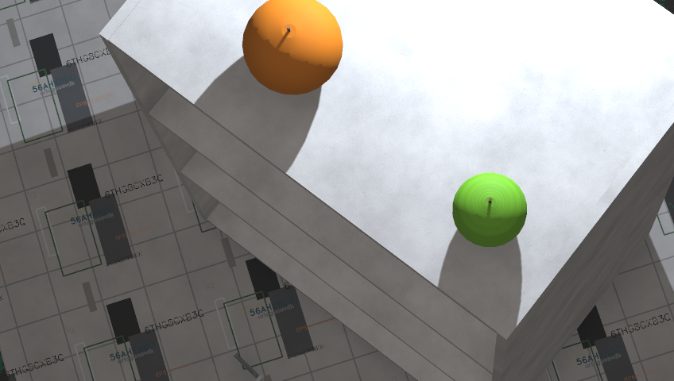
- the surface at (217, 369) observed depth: 8.1 feet
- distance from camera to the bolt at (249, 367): 8.0 feet
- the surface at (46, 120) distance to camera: 8.3 feet
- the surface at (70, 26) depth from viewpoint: 8.4 feet
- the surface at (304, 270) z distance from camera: 8.1 feet
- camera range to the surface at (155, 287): 8.2 feet
